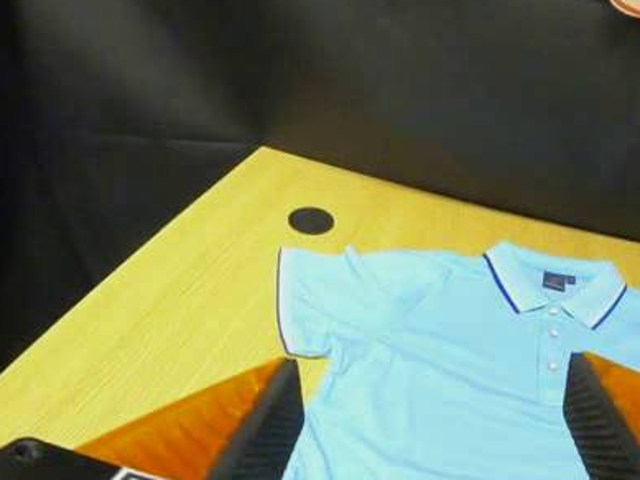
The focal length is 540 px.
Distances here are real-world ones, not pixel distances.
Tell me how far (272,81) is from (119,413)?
46.2 centimetres

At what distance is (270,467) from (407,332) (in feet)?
1.124

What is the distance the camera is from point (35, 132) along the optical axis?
750mm

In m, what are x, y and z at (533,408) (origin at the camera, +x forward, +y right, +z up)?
(0.373, 0.157, -0.158)

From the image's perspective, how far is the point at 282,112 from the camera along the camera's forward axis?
653 mm

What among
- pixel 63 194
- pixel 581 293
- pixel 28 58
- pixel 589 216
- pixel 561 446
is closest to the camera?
pixel 561 446

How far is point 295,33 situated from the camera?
0.570 metres

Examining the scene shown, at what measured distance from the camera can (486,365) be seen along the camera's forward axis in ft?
1.343

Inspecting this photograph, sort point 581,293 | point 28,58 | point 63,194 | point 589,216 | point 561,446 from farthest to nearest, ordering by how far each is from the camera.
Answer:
point 63,194 > point 28,58 > point 589,216 > point 581,293 > point 561,446

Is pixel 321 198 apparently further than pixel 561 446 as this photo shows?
Yes

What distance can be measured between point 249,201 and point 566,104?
1.248ft

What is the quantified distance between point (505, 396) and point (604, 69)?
38.2 cm

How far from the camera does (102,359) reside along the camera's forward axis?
42.2 cm

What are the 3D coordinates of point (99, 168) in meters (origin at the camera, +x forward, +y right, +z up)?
(0.762, -0.346, 0.109)

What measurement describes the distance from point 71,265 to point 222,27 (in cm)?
60.1

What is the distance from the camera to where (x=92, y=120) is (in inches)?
28.03

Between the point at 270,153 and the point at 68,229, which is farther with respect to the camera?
the point at 68,229

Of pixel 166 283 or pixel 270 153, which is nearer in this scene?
pixel 166 283

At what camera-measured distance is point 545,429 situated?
36.1cm

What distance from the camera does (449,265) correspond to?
526 millimetres

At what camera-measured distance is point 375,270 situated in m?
0.524

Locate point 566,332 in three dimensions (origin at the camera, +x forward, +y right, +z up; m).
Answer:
(0.439, 0.218, -0.104)

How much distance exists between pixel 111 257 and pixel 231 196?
386 mm
